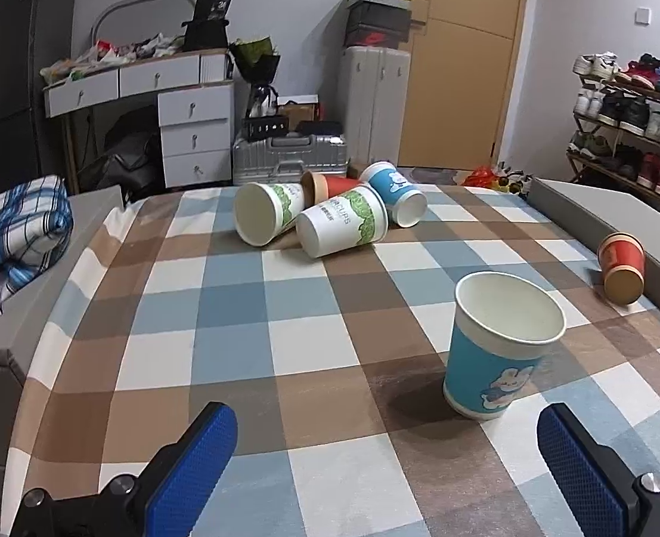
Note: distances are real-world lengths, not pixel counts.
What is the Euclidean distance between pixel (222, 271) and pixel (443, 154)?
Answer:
~2183 mm
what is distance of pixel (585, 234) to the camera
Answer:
~473 mm
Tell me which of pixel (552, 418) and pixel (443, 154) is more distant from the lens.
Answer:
pixel (443, 154)
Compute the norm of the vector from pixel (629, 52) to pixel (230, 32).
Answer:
~2038 mm
